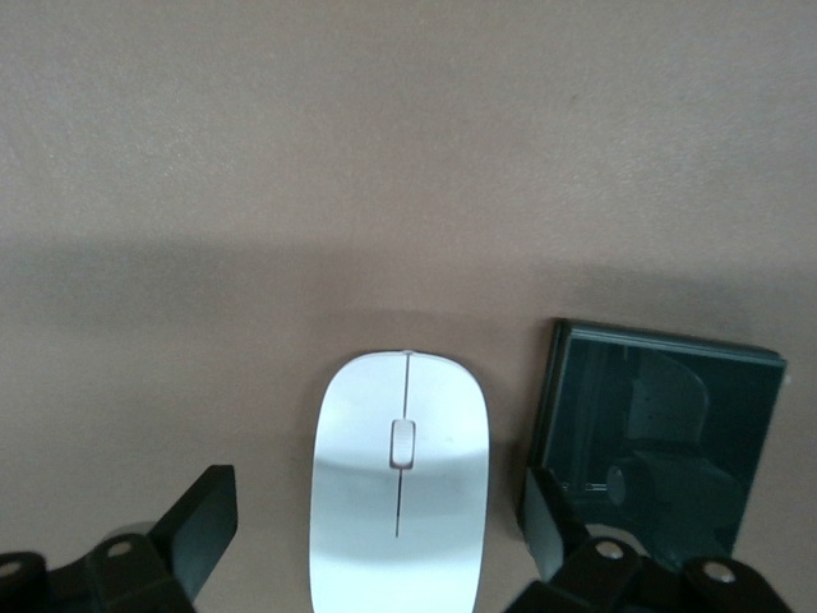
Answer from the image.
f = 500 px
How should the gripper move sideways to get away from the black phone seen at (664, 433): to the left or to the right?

left

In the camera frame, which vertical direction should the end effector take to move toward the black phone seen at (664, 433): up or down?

up

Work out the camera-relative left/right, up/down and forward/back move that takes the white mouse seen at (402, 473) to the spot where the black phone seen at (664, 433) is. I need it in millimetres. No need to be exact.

right by 83 / up by 11 / forward by 4

